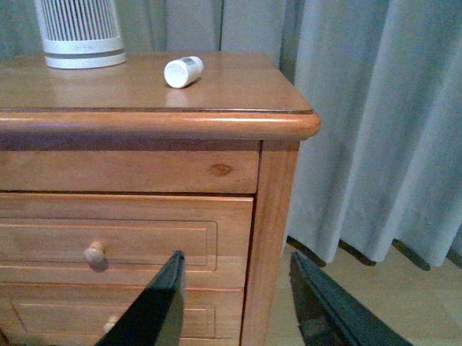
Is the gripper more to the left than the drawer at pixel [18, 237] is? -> No.
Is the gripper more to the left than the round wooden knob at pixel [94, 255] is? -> No.
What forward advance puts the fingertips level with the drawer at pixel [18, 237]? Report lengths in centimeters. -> Around 22.6 cm forward.
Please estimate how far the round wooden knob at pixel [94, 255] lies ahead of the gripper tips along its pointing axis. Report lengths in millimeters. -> Approx. 214 mm.
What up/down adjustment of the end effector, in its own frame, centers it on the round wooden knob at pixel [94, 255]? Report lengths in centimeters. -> Shift 18.6 cm down.
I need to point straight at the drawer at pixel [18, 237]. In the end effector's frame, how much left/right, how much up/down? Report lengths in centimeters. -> Move the gripper 24.5 cm left and 17.0 cm down.
